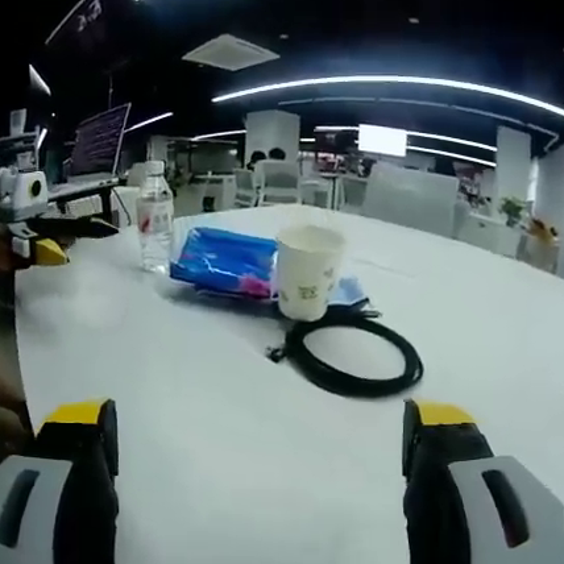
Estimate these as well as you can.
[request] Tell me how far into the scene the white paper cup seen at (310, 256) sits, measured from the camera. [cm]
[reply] 24.8 centimeters
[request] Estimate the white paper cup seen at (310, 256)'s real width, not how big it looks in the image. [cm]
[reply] 6.1 centimeters
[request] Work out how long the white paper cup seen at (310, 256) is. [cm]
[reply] 10.1 centimeters
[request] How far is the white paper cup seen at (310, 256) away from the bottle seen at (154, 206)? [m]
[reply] 0.270 meters
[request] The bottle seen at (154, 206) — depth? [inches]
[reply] 15.8 inches
